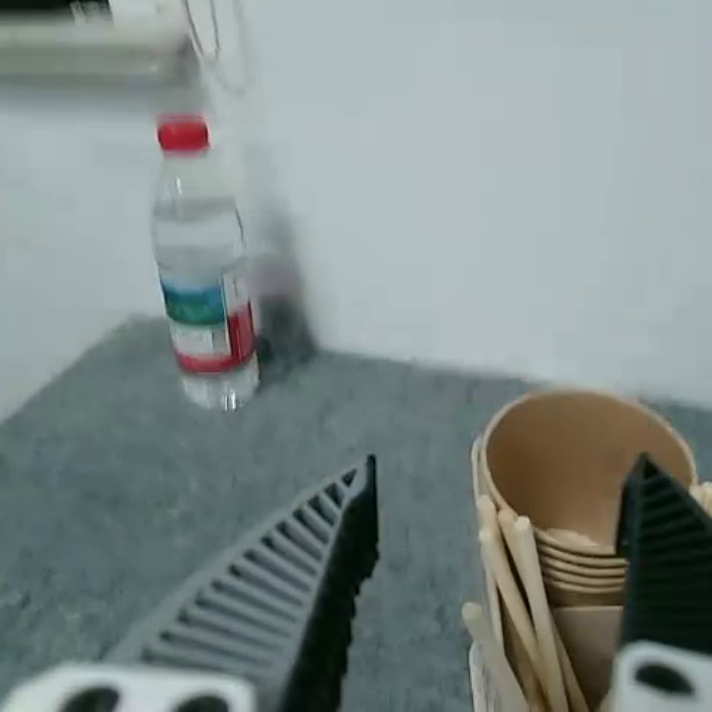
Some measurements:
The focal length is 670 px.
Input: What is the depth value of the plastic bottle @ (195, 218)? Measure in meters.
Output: 0.438 meters
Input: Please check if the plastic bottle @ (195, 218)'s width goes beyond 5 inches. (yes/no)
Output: No
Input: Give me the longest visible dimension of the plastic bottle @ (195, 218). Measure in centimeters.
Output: 19.5 centimeters
